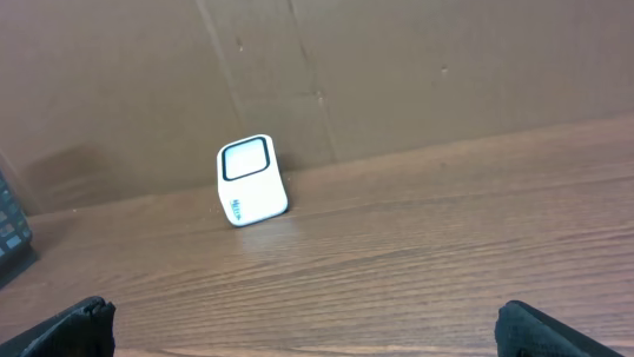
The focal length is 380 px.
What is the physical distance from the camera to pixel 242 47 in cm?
60.4

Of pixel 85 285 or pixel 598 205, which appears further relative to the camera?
pixel 85 285

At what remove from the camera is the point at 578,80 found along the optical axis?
0.518 metres

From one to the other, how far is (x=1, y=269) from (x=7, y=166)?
0.379 meters

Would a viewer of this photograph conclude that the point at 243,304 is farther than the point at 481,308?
Yes

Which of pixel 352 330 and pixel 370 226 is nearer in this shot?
pixel 352 330

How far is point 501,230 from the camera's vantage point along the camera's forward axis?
38.4cm

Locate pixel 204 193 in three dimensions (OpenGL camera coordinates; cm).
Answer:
(-20.7, -2.8, -70.4)

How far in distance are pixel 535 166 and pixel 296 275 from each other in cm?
32.0

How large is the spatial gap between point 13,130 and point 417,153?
0.832 metres

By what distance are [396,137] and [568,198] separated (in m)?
0.270

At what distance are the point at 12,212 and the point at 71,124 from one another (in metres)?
0.220

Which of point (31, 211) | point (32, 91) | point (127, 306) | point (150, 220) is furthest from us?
point (31, 211)

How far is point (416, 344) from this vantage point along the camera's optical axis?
296mm

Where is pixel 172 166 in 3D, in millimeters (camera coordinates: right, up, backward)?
(-284, 23, -749)

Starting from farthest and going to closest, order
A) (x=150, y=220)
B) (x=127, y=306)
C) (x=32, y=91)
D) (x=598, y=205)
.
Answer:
(x=32, y=91)
(x=150, y=220)
(x=127, y=306)
(x=598, y=205)

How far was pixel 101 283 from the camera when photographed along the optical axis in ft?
1.699

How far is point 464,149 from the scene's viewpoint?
1.859 ft

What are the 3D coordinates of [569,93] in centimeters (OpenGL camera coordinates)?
(35.1, 11.8, -52.8)

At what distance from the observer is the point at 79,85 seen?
0.709 metres

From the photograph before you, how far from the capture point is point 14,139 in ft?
2.673

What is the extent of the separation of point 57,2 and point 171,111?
10.03 inches

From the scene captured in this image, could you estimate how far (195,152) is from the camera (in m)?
0.721
